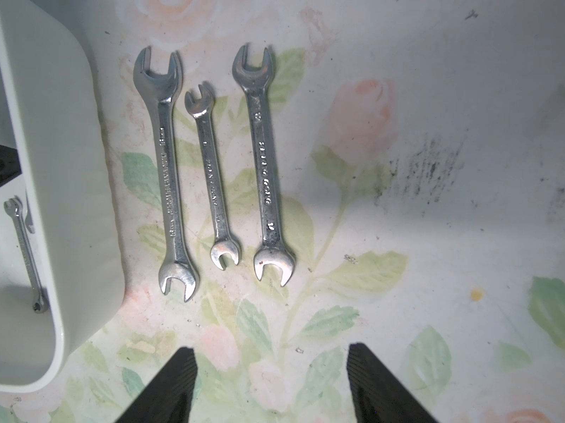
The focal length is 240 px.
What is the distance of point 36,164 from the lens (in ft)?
0.373

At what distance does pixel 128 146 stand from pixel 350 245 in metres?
0.181

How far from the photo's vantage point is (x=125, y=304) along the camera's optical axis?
19.6 centimetres

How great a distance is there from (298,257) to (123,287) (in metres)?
0.146

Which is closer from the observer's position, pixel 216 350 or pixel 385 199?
pixel 385 199

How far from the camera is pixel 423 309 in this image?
0.169 m

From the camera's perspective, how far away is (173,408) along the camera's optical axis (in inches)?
2.79

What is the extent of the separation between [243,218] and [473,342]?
174 mm

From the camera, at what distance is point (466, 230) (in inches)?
6.28

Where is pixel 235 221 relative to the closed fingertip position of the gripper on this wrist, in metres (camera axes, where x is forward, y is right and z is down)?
(0.082, -0.029, -0.045)

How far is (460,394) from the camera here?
0.570 feet

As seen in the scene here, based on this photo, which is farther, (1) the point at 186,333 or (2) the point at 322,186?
(1) the point at 186,333

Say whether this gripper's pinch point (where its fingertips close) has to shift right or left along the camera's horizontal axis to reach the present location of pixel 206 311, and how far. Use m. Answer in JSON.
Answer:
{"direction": "left", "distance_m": 0.055}

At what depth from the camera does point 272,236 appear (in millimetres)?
170

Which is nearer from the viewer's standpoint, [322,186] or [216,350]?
[322,186]

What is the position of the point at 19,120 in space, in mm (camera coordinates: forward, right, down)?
(108, -131, -42)

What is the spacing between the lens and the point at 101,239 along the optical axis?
16.1 cm

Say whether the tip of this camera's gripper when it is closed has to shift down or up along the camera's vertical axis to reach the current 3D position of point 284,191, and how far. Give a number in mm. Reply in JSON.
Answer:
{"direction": "up", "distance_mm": 65}

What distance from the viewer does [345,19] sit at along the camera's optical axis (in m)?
0.151

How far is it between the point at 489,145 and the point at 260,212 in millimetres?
144

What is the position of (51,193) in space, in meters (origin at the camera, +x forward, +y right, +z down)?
(0.121, -0.128, -0.009)

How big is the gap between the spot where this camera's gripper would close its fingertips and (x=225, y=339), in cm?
11.3

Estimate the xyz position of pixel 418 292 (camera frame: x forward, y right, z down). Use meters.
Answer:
(0.168, 0.091, 0.051)

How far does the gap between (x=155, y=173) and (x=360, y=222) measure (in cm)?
15.5

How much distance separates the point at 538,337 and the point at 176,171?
26.3cm
